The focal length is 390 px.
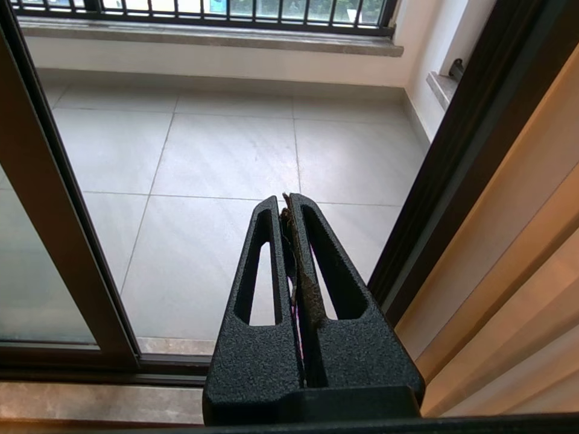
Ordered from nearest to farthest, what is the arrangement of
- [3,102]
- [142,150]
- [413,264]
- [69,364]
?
[3,102] < [413,264] < [69,364] < [142,150]

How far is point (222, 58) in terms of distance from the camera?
2078 millimetres

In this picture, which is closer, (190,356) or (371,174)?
(190,356)

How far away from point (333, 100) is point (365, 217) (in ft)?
2.817

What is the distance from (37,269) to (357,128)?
5.512ft

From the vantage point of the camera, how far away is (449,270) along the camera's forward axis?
58.8 centimetres

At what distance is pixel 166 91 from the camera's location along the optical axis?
212.9 cm

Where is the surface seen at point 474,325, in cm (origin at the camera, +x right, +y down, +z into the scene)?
(25.7, 15.2, 56.5)

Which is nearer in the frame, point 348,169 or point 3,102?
point 3,102

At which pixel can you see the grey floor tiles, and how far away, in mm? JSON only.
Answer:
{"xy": [228, 150], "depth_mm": 1854}

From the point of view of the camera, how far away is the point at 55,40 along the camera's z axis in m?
1.972

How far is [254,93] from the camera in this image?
2.190 metres

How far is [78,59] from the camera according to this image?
2.055 metres

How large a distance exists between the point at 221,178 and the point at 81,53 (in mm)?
1145

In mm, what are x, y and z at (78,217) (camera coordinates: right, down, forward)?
(-350, 1, 616)

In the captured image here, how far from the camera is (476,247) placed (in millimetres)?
530

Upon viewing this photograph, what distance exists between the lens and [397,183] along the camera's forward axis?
5.968ft

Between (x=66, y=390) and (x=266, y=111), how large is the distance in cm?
159.1
